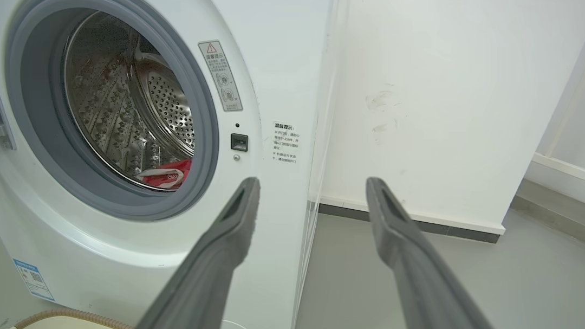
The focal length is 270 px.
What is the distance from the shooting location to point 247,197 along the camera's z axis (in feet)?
0.32

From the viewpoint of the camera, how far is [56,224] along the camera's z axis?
1.587 ft

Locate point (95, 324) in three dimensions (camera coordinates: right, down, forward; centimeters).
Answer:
(-34.1, 27.6, 45.7)

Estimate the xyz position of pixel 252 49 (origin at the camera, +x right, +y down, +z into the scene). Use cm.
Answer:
(-4.2, -12.1, 28.5)

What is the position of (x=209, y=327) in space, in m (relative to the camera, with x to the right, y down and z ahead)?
(-0.020, 0.040, 0.064)

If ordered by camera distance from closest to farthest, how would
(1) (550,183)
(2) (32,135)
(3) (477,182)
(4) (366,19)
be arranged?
(2) (32,135), (4) (366,19), (3) (477,182), (1) (550,183)

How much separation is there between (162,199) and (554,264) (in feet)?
4.08

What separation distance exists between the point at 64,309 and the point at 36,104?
35.0 cm

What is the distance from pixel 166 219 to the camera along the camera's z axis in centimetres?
44.1

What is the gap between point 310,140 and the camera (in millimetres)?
312

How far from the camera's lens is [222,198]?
39.7 cm

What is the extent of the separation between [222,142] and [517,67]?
0.86 meters

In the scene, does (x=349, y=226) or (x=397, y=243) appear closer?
(x=397, y=243)

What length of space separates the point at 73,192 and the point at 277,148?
0.38 meters

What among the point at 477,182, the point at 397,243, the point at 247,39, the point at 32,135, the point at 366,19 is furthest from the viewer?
the point at 477,182

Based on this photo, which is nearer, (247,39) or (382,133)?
(247,39)

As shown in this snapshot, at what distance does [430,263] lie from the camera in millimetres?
69

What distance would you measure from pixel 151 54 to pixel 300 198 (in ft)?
2.05

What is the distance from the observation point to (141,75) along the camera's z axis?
0.77 meters

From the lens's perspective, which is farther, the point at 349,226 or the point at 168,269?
the point at 349,226

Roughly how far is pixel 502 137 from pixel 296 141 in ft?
2.70

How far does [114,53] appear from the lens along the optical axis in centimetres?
66.6

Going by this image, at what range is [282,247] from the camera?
1.263 ft
